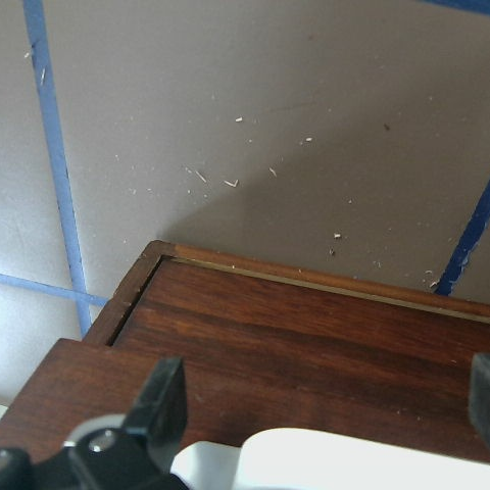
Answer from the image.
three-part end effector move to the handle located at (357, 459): right 1 cm, down 4 cm, forward 1 cm
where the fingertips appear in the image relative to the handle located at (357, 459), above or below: above
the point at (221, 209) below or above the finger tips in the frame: above
